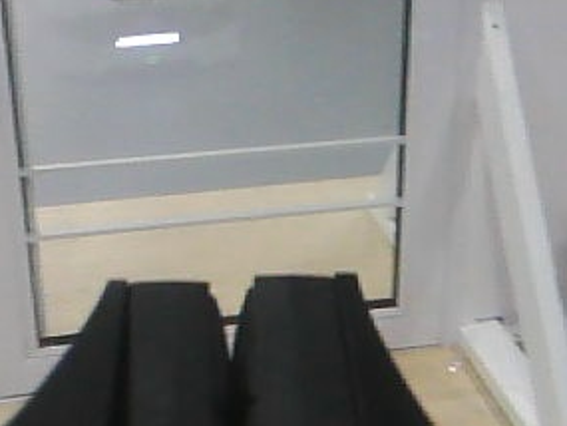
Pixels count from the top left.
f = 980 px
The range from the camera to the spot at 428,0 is 133.6 centimetres.
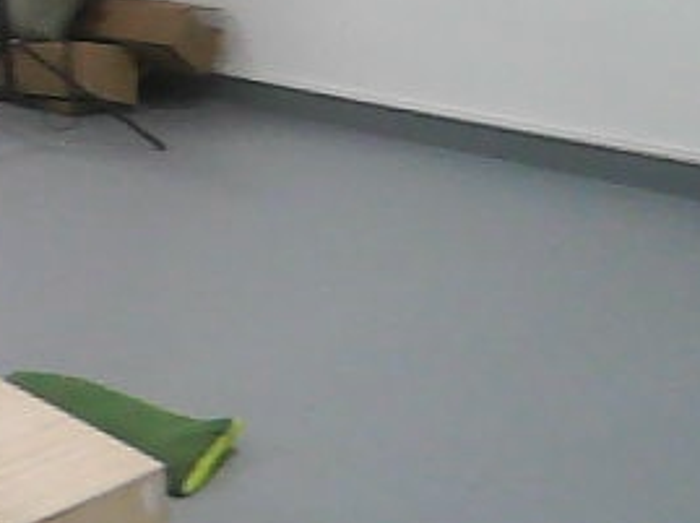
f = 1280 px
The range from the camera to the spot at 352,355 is 248.0 centimetres.
